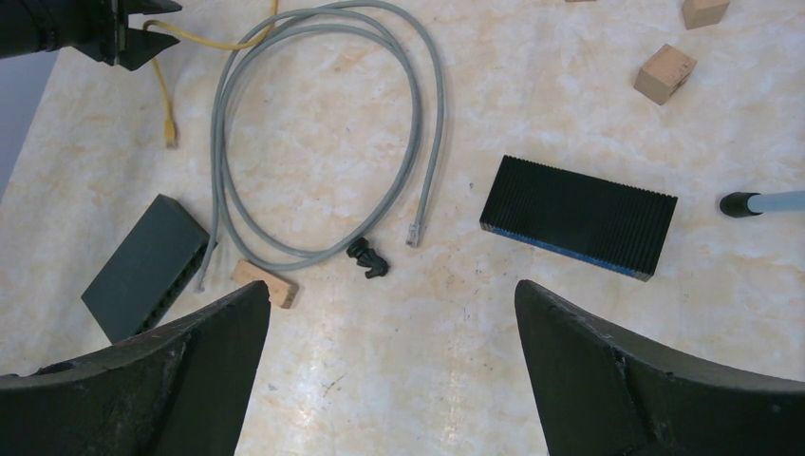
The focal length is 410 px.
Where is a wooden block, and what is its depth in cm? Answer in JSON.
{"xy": [666, 70], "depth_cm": 33.6}
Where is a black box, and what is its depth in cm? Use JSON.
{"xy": [149, 270], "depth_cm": 46.7}
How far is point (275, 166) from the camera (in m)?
0.478
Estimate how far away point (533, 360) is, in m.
0.129
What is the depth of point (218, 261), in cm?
47.1
